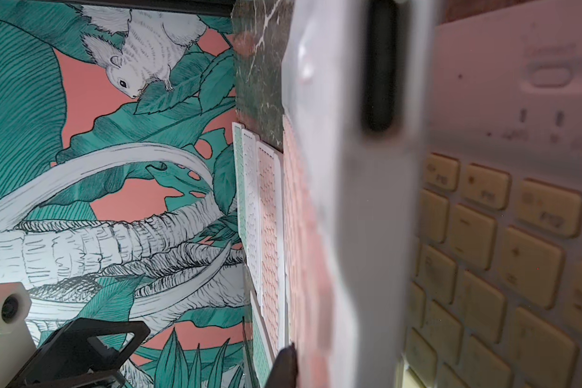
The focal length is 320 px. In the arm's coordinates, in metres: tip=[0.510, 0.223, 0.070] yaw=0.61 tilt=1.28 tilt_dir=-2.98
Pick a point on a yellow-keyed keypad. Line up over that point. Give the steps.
Yellow-keyed keypad: at (546, 256)
Spot straight below the gripper: (436, 336)
Gap right in the picture ≈ 0.037 m
Gap up in the picture ≈ 0.035 m
Picture right, in the arm's axes = (cos(yaw), sin(yaw)) = (cos(0.61), sin(0.61)) = (0.820, 0.573)
Picture up, in the arm's axes = (-sin(yaw), cos(yaw)) = (-0.573, 0.820)
Move = gap right × picture right + gap up × picture up = 0.037 × (0.820, 0.573) + 0.035 × (-0.573, 0.820) = (0.010, 0.050) m
Goal = tip + move = (0.510, 0.223) + (0.010, 0.050) = (0.520, 0.273) m
Length of the move = √(0.010² + 0.050²) = 0.051 m
Lined up already (within 0.02 m)? 0.051 ≥ 0.02, so no
